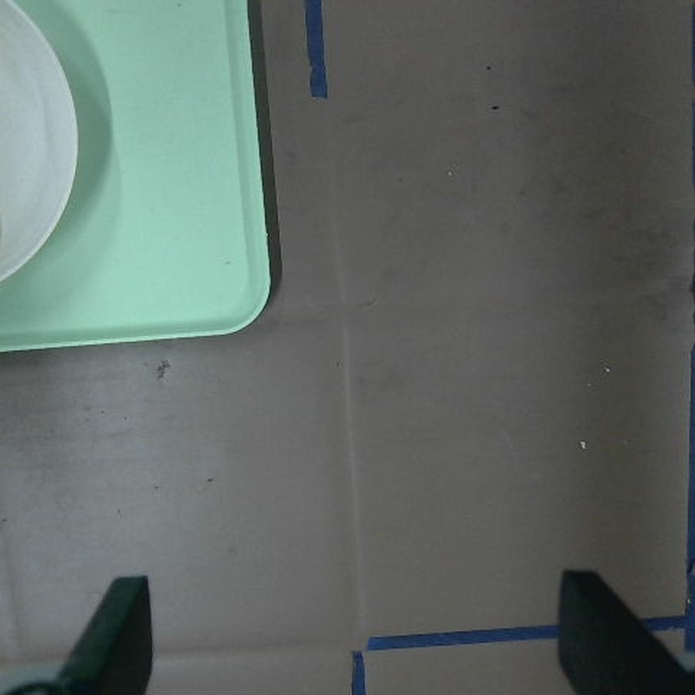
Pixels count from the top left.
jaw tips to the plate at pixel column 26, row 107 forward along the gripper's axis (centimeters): 27.2
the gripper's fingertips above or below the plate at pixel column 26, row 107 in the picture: below
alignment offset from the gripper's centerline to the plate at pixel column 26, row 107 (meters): 0.184 left, then 0.180 up
